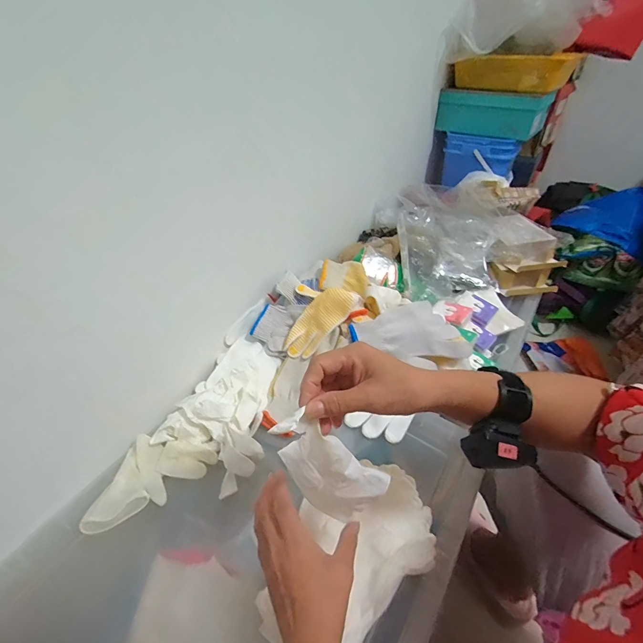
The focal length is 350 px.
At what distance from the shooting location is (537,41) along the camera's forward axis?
3.445 ft

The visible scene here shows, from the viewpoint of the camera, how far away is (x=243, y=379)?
0.61 metres

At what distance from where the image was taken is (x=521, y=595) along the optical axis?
681 millimetres

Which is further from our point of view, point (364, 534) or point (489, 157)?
point (489, 157)

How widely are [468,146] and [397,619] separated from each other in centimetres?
130.5

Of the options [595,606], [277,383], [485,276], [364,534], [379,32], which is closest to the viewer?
[595,606]

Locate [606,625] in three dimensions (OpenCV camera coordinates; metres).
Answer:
(0.221, 0.236, 0.269)

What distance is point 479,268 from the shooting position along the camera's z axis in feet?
2.70

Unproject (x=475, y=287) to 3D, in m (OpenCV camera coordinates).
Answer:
(0.361, -0.080, 0.811)

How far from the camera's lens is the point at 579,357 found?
3.816 feet

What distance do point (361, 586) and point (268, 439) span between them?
257 millimetres

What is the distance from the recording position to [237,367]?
620 mm

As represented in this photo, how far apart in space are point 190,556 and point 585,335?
1.40m

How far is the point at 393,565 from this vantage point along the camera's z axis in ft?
1.38

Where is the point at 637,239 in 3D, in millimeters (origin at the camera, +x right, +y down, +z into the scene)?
(1092, -284, 1192)

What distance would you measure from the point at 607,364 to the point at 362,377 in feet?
3.98

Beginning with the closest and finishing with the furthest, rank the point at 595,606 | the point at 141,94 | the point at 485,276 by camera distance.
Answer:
1. the point at 595,606
2. the point at 485,276
3. the point at 141,94

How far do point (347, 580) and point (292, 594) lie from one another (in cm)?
5.2

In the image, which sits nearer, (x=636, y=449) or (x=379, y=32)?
(x=636, y=449)

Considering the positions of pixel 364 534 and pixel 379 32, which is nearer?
pixel 364 534

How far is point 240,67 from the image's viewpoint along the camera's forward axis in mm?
1396

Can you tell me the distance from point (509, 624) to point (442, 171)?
1.29m

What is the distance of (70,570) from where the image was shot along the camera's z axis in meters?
0.49
